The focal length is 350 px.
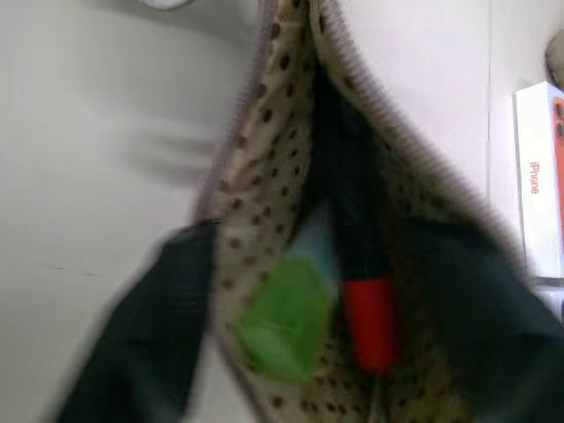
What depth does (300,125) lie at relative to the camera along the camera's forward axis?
0.132 metres

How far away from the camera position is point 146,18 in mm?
145

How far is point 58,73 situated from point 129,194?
0.050 metres

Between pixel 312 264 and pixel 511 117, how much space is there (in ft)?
0.979

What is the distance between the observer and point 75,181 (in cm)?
12.4

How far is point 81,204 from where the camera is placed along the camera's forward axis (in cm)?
12.4

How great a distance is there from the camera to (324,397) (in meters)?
0.138

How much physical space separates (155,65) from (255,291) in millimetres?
102

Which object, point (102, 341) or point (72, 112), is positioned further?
point (72, 112)

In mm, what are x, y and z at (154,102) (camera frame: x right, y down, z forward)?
(-51, -45, 142)

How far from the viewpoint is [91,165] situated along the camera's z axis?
0.417 ft

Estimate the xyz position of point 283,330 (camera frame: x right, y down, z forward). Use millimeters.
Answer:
(2, 44, 127)

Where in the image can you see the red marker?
[366, 317]

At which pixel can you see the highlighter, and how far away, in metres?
(287,317), 0.129 metres

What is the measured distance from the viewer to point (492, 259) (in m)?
0.068

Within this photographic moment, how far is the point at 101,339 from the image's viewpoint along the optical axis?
62mm

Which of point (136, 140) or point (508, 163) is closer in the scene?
point (136, 140)

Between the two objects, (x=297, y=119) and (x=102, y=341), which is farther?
(x=297, y=119)
